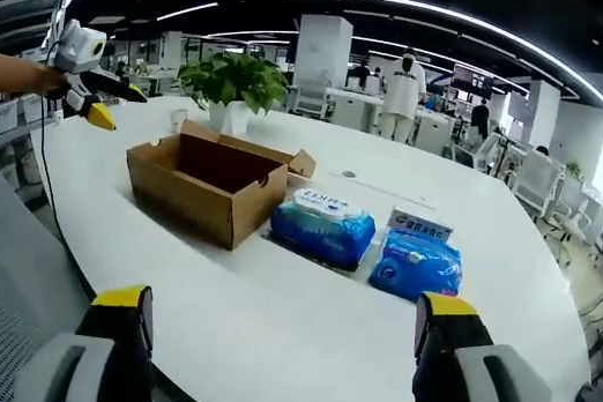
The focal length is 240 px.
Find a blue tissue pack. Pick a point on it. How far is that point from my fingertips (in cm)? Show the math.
Where the fingertips would meet: pixel (305, 279), depth: about 12.8 cm
Blue tissue pack: pixel (322, 228), depth: about 33.8 cm
Forward = object depth - fingertip depth = 33.8 - 12.8 = 21.0 cm
Right of the fingertips: about 4.2 cm
Down from the fingertips: about 1.3 cm
Total distance = sqrt(forward^2 + right^2 + down^2) = sqrt(21.0^2 + 4.2^2 + 1.3^2) = 21.5 cm
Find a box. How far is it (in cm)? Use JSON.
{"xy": [417, 220], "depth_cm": 36.3}
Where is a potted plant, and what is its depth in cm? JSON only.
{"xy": [232, 84], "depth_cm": 70.7}
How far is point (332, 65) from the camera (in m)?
5.099
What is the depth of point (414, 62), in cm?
224.6
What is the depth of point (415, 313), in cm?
25.5
